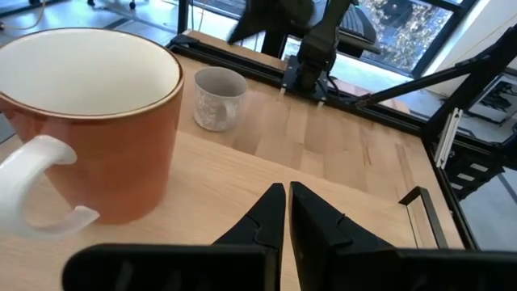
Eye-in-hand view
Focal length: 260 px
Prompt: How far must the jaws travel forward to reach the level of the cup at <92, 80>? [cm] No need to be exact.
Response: 9 cm

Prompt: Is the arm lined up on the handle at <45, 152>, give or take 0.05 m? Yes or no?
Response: no

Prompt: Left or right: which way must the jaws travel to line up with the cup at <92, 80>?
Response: left

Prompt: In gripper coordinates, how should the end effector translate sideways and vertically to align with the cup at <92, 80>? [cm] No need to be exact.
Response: 13 cm left; 4 cm up

